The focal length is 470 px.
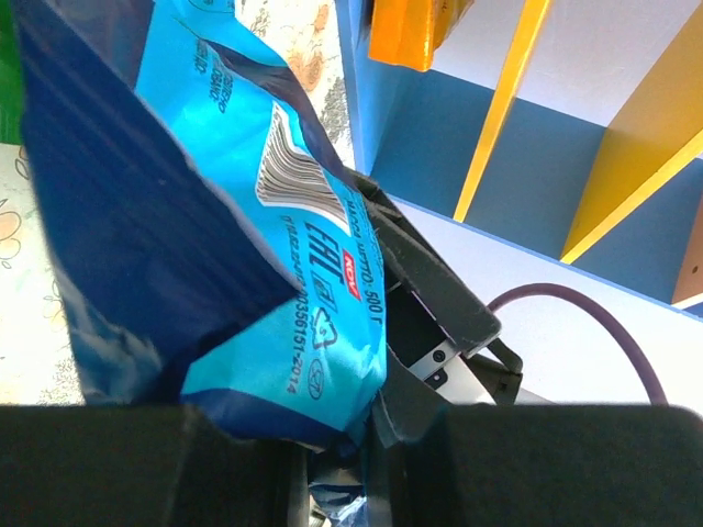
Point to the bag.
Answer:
(242, 220)

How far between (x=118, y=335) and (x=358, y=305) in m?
0.045

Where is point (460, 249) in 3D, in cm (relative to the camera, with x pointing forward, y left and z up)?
(80.7, -18.6, 2.3)

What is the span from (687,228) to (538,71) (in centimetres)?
30.1

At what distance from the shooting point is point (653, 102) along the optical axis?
0.451 m

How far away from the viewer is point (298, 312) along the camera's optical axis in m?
0.085

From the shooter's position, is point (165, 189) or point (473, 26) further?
point (473, 26)

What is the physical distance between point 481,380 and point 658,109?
323 millimetres

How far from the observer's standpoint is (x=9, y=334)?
7.47 inches

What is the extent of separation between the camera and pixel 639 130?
45.9cm

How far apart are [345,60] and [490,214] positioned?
11.07 inches

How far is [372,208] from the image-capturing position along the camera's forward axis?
0.208 m

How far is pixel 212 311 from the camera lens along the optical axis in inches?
3.07

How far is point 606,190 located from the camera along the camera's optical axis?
48.4 cm

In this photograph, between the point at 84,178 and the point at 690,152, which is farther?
the point at 690,152

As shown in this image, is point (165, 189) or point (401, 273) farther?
point (401, 273)

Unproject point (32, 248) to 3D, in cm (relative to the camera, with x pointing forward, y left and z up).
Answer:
(18.4, 12.6, 0.6)

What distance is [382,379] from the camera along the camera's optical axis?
3.68 inches
